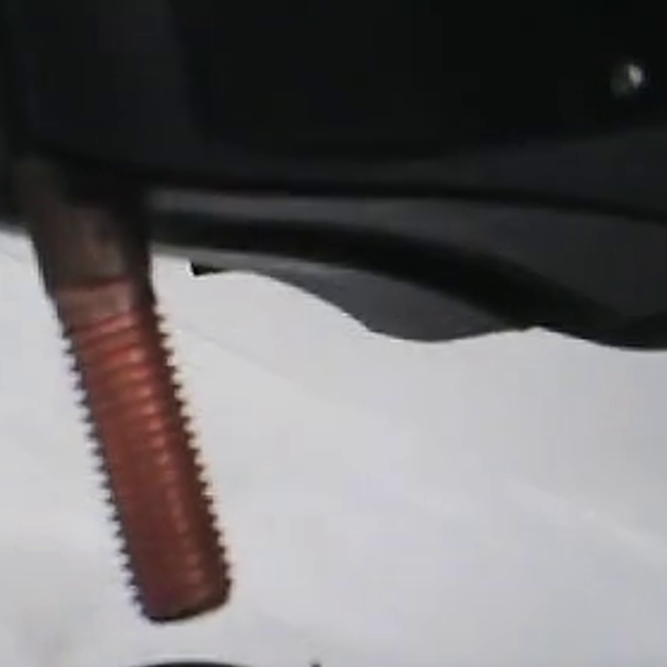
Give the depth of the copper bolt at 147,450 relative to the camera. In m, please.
Roughly 0.108 m.

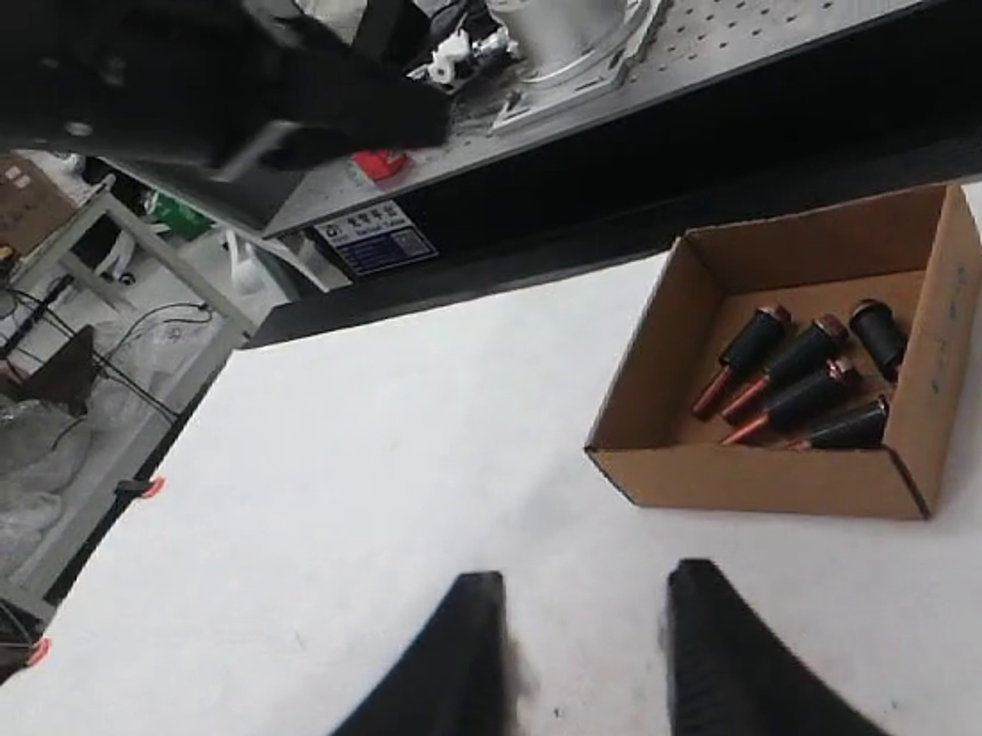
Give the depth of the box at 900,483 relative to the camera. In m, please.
Roughly 0.333 m.

